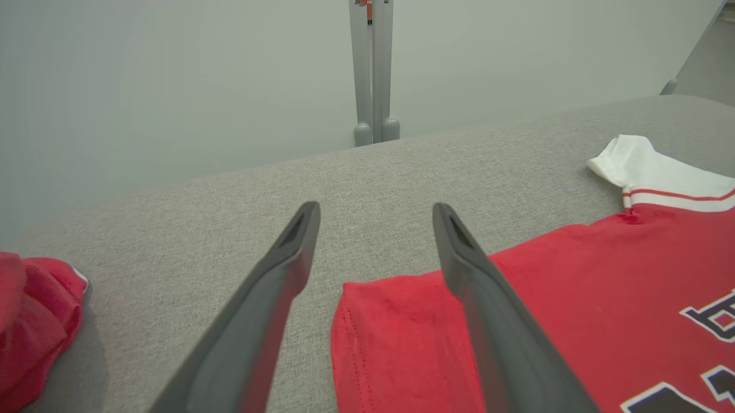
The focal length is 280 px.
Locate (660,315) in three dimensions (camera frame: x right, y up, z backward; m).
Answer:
(0.187, -0.075, -0.168)

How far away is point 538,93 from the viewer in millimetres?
706

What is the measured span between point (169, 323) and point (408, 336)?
0.156m

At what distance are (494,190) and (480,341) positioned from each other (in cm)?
22.1

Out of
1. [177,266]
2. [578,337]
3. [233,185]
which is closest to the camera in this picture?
[578,337]

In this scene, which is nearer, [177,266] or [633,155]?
[177,266]

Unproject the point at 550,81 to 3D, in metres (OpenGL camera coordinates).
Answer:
(0.463, 0.292, -0.691)

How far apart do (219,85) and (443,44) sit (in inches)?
17.04

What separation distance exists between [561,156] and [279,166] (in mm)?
313

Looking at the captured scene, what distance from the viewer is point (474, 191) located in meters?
0.260

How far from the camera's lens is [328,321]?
17.8 centimetres

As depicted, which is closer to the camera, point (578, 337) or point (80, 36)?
point (578, 337)

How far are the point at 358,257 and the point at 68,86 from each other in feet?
1.851

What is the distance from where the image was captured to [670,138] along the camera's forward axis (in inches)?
12.88

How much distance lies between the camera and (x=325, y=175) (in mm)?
294

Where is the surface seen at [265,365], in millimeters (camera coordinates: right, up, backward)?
(-24, -39, -64)

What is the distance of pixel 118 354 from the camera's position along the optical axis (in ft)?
0.549

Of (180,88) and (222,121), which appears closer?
(180,88)

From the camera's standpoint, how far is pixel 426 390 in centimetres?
14.2

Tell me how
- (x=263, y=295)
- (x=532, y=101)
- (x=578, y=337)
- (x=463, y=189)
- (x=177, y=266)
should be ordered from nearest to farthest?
(x=263, y=295), (x=578, y=337), (x=177, y=266), (x=463, y=189), (x=532, y=101)

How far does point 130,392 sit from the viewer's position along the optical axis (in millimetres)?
152

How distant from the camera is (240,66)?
0.482m

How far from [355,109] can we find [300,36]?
175mm
